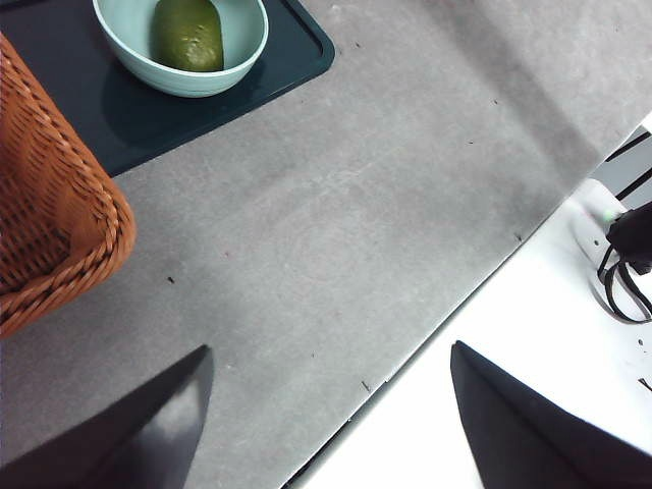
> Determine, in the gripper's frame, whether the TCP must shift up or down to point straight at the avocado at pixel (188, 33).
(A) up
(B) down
(A)
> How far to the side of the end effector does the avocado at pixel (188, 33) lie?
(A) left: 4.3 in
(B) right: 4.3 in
(A)
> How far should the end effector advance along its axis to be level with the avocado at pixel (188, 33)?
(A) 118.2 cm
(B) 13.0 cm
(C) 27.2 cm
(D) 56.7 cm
(C)
